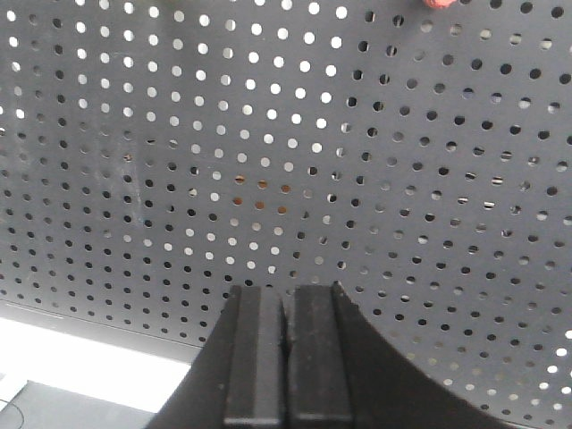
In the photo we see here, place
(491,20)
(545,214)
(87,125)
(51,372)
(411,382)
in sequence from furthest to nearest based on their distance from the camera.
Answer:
(51,372) → (87,125) → (545,214) → (491,20) → (411,382)

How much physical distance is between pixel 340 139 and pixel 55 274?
25.6 cm

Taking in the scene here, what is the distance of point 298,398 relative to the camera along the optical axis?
7.2cm

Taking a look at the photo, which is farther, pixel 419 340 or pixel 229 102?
pixel 419 340

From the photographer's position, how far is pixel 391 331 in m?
0.324

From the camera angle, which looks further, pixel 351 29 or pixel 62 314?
pixel 62 314

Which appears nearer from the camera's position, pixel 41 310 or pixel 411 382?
pixel 411 382

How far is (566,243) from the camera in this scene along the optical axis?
277mm

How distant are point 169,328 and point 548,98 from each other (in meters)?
0.311

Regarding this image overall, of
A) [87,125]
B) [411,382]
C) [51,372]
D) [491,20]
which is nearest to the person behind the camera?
[411,382]

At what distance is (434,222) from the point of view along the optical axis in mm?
288

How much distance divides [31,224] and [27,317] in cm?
9.2

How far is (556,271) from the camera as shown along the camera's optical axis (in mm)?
285

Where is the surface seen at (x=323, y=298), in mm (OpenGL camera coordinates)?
(9, -23, -102)

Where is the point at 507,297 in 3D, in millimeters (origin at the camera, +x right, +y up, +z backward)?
(150, -66, -301)

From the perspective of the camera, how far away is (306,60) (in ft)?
0.878

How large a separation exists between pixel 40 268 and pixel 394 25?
1.055 feet

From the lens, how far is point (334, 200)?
0.300m

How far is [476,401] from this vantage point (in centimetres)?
33.5

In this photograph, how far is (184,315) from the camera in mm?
352

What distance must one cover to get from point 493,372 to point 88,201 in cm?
32.1

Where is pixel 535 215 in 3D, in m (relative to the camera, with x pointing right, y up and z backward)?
(0.154, -0.010, -0.274)

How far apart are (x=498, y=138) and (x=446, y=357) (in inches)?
6.43
